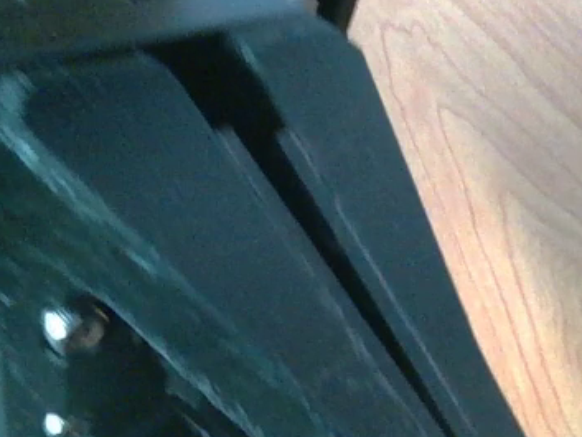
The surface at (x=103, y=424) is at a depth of 84 millimeters.
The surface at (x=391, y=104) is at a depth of 323 millimeters.
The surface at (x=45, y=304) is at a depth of 67 millimeters.
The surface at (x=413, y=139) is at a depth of 300 millimeters.
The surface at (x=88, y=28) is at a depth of 69 millimeters.
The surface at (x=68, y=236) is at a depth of 58 millimeters.
